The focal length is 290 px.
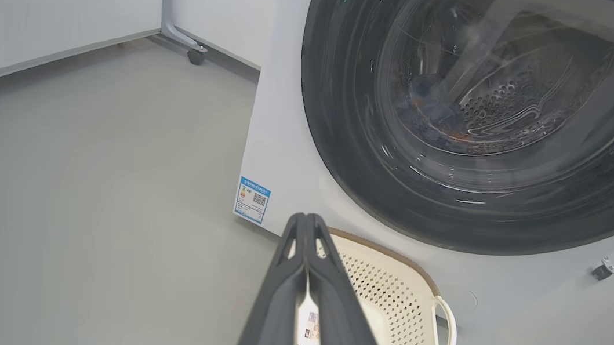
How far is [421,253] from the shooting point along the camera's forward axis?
0.514m

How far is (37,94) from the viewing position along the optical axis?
68.6 cm

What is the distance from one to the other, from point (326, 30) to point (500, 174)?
12.38 inches

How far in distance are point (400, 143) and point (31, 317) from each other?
0.598 meters

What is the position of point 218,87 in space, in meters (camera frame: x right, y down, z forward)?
(-0.306, -0.295, 0.994)

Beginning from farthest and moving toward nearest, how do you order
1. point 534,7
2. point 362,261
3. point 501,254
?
point 362,261, point 501,254, point 534,7

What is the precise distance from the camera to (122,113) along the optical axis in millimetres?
747

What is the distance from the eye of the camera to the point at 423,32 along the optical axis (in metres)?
0.361

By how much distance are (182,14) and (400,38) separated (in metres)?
0.906

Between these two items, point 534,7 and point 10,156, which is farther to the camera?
point 10,156

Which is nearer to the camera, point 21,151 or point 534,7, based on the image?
point 534,7

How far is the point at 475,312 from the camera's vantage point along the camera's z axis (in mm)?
554

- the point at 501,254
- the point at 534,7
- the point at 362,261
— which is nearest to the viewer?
the point at 534,7

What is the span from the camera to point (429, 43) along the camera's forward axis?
369mm

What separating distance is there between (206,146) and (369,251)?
49.8 cm

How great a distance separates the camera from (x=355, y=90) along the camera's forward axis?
1.276ft

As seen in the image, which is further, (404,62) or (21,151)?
(21,151)

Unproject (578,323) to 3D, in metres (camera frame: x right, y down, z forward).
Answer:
(0.735, 0.409, 0.754)

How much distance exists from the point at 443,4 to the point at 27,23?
80.9 centimetres

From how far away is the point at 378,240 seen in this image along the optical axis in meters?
0.531

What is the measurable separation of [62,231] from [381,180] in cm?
55.4

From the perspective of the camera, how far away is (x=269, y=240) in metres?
0.626

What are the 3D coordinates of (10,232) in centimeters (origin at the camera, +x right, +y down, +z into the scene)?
(-50.1, 10.3, 45.6)
